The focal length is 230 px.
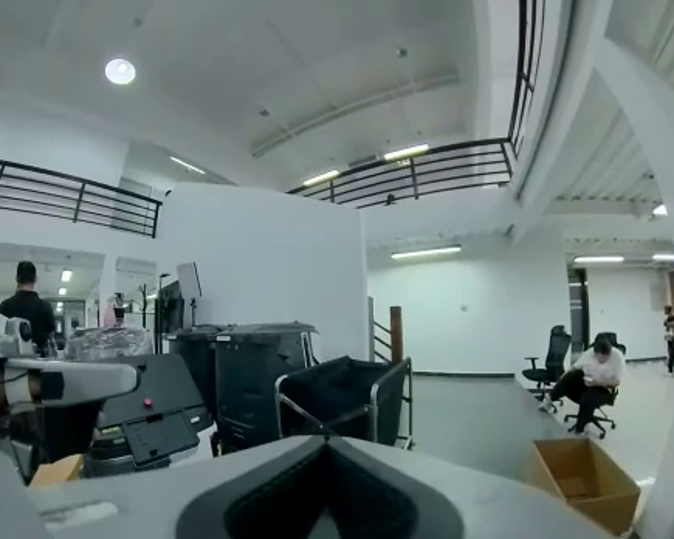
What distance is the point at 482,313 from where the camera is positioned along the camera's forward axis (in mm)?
3694

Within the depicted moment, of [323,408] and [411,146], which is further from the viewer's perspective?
[411,146]

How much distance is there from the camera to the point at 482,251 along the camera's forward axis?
3.90 meters

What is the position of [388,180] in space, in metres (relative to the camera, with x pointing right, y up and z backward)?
(0.812, 1.444, -3.748)

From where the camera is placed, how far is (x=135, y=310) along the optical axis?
9.744 feet

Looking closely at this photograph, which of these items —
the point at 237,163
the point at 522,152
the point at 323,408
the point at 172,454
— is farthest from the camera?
the point at 237,163

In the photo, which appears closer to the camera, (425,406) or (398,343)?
(425,406)

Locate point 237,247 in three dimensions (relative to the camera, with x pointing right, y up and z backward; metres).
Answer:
(-1.054, 0.265, -2.428)

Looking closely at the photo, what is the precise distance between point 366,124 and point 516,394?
6176 millimetres

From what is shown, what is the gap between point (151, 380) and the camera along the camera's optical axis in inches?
30.24

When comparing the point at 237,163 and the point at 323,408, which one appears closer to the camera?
the point at 323,408

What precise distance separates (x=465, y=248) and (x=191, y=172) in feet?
19.82

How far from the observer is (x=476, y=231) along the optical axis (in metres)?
3.90

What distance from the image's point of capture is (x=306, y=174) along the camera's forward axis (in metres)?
6.75

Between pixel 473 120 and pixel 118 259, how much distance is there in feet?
23.92

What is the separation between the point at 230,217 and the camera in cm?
259.1

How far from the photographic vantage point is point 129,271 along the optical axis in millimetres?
3257

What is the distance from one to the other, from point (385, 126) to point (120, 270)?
6.31 metres

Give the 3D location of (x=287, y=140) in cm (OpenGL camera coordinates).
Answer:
(-118.8, 325.1, -562.3)

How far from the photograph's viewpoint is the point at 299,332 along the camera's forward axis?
1381 mm

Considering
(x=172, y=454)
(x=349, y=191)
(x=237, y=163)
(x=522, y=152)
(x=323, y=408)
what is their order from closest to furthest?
1. (x=172, y=454)
2. (x=323, y=408)
3. (x=522, y=152)
4. (x=349, y=191)
5. (x=237, y=163)

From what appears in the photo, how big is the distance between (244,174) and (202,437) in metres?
6.20

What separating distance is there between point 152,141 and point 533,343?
7834 millimetres
